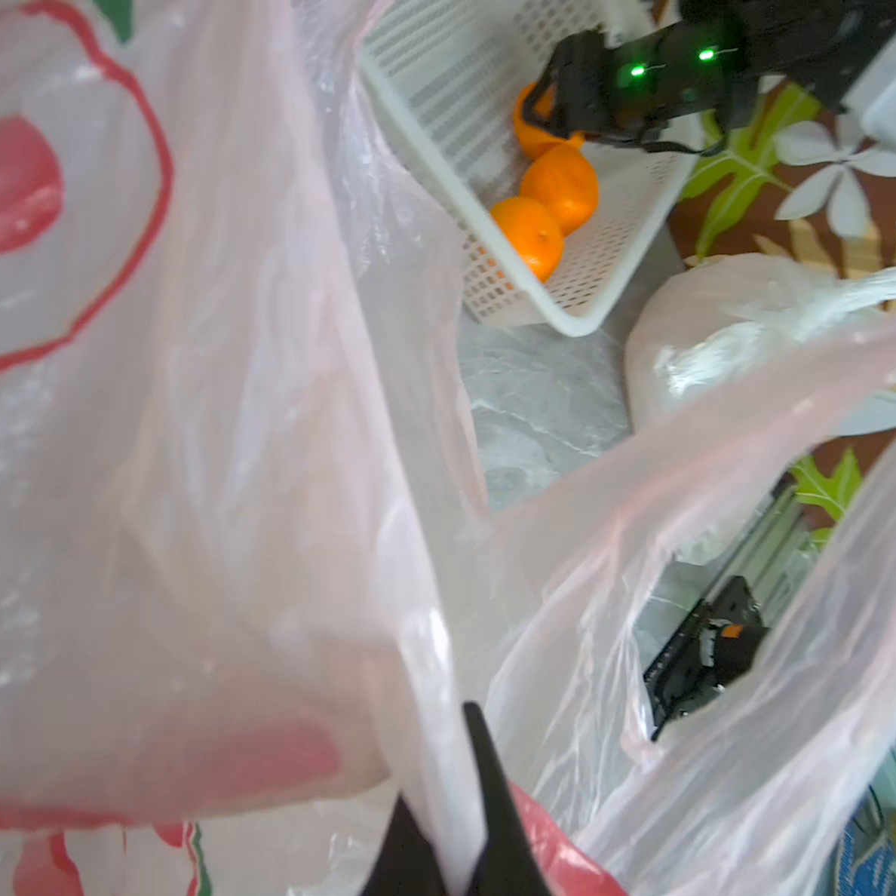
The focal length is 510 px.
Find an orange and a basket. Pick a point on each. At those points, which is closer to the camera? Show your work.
Orange: at (526, 221), depth ≈ 41.8 cm
Basket: at (450, 54), depth ≈ 47.2 cm
Comparison: 41.8 < 47.2
Closer: orange
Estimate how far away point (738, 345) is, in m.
0.438
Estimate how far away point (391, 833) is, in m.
0.065
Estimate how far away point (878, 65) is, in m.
0.278
